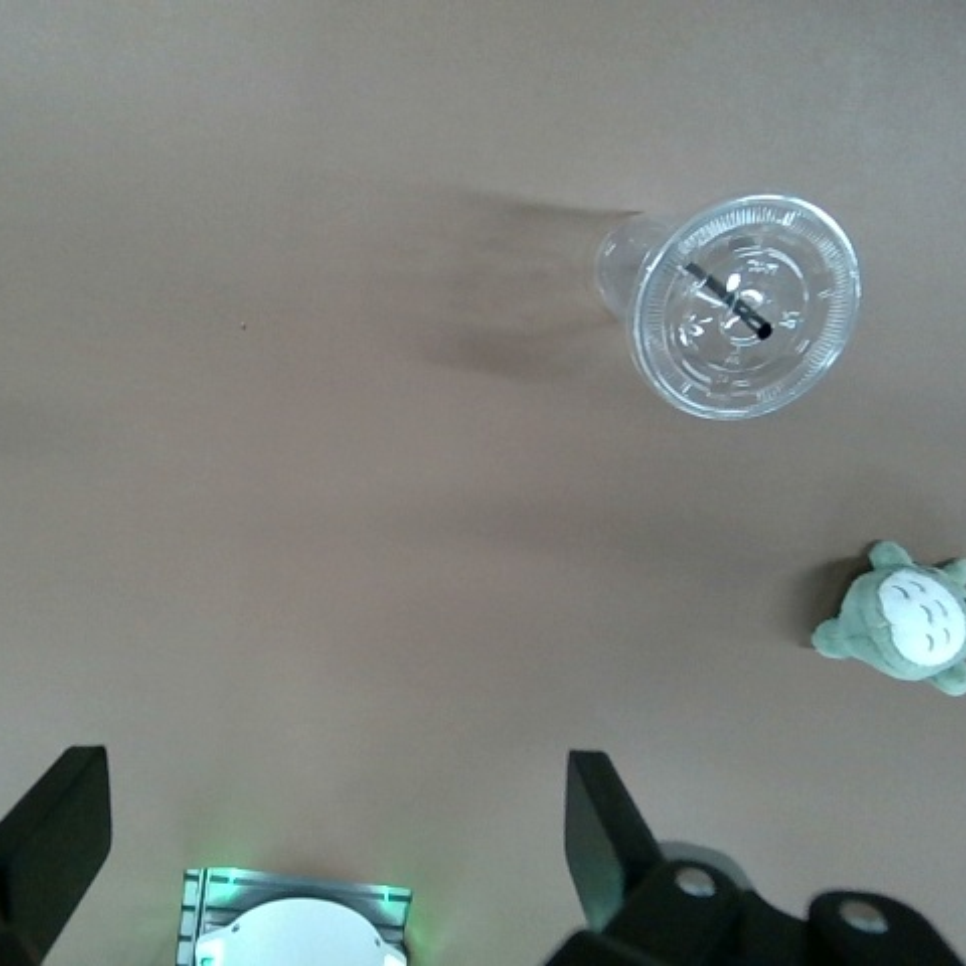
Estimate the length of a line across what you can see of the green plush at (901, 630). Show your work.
Actual span ≈ 7.6 cm
Edge pixels: (889, 674), (921, 566)
Span in pixels = sqrt((921 - 889)^2 + (674 - 566)^2) = 113 px
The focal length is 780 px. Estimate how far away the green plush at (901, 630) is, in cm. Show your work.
Depth = focal length * actual span / span in pixels = 780 * 7.6 / 113 = 52.5 cm
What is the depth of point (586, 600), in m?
0.56
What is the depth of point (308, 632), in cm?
56.5
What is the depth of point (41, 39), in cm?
41.0
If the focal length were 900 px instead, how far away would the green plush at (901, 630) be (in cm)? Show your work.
Depth = focal length * actual span / span in pixels = 900 * 7.6 / 113 = 60.5 cm
